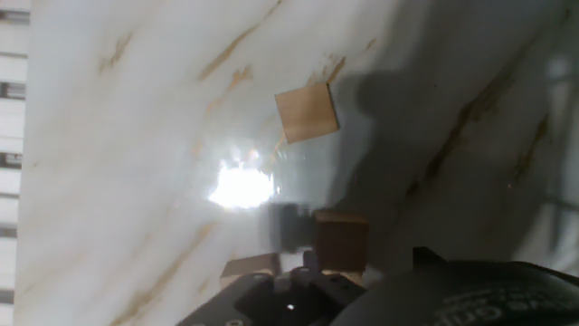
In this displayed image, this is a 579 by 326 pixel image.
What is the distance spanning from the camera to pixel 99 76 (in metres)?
0.255

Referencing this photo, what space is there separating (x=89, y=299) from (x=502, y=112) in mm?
290

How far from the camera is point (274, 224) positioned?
263mm

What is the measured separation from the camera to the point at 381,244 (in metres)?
0.265

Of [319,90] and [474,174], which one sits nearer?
[319,90]

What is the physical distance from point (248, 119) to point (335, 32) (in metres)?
0.077

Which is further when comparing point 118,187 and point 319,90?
point 118,187

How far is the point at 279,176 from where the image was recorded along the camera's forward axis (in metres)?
0.261

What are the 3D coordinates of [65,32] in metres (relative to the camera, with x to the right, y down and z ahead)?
(-0.142, -0.082, 0.253)

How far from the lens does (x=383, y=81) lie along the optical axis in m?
0.258

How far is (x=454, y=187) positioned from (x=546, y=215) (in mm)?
63

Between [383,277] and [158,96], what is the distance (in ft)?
0.604

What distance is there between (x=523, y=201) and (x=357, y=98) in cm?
12.6

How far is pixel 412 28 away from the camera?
25.6 centimetres

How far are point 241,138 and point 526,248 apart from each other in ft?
0.649

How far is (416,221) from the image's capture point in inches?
10.41

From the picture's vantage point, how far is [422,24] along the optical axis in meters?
0.256

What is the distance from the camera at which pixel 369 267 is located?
26.6cm

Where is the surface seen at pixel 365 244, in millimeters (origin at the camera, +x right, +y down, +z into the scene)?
(41, 46, 236)

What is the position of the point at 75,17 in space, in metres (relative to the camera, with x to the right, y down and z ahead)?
(-0.135, -0.090, 0.253)
